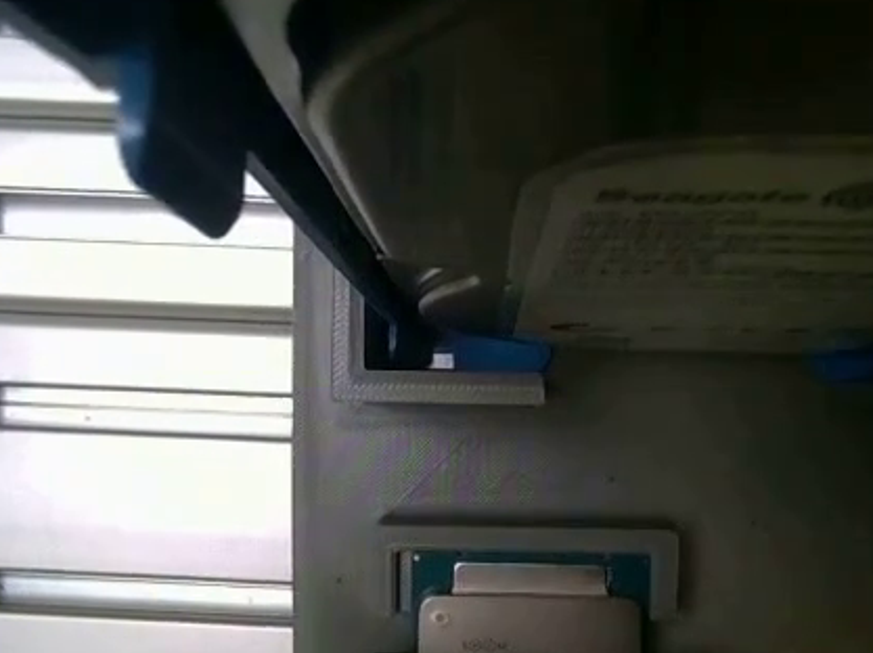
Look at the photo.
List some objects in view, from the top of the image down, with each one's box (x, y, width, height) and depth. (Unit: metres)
- gray plastic bracket: [331, 280, 215, 126]; 0.125 m
- gray plastic bracket: [379, 521, 299, 101]; 0.157 m

